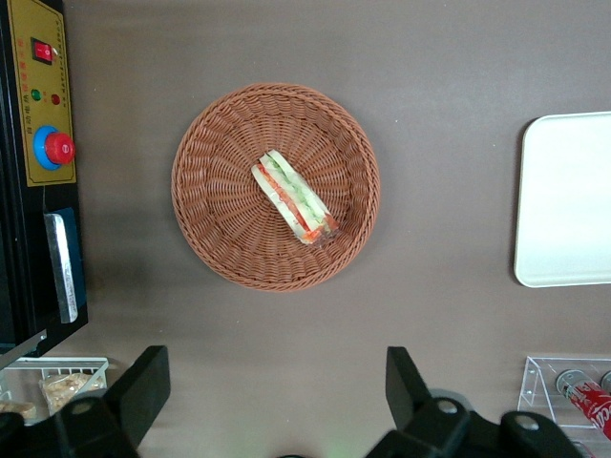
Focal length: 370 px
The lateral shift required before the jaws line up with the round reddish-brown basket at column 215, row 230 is 0.129 meters to the left.
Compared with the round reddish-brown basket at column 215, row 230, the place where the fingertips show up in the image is lower.
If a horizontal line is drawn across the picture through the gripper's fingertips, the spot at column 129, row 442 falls below it.
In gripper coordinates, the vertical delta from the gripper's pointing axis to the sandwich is 0.045 meters up.
